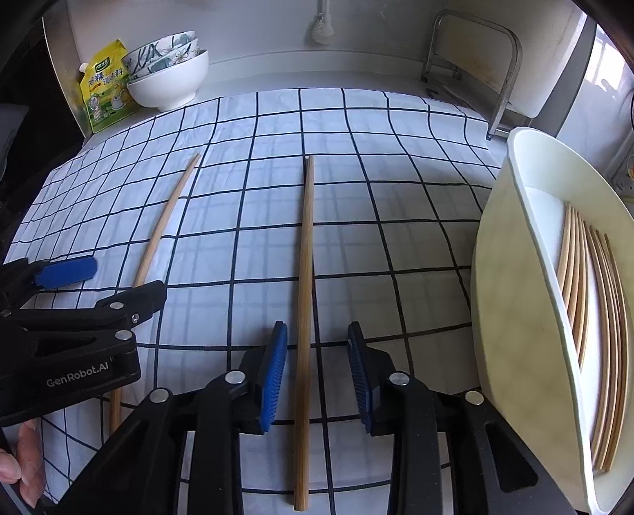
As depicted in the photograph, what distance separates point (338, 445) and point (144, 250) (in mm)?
177

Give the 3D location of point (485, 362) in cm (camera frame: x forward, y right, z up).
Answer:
(9.1, 8.0, -4.8)

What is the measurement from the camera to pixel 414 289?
0.139 m

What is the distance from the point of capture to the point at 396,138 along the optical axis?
0.224 metres

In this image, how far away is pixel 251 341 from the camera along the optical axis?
0.403 ft

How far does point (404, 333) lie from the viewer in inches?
4.93

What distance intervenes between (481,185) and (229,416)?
24.9cm

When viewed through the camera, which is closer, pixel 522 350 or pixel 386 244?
pixel 522 350

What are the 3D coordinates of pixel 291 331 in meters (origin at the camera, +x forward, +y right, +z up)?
(0.127, -0.014, -0.038)

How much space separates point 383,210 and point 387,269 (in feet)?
0.157

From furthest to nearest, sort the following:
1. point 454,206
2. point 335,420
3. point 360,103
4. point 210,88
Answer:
1. point 210,88
2. point 360,103
3. point 454,206
4. point 335,420

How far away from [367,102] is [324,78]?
0.538ft

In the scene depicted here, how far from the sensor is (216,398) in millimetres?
63

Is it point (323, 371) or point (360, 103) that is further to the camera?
point (360, 103)

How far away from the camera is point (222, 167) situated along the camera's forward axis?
0.197 m

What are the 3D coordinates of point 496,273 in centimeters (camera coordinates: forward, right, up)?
(9.0, 7.9, -0.6)

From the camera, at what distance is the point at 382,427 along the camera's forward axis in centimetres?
6.2

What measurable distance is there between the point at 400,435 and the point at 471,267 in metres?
0.117

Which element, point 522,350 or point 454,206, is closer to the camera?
point 522,350

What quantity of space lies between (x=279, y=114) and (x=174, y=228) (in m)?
0.164

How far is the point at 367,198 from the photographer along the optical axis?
17.6 cm

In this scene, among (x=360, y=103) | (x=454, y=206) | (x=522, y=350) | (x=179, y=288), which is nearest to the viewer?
(x=522, y=350)

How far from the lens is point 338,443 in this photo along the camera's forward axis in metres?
0.095
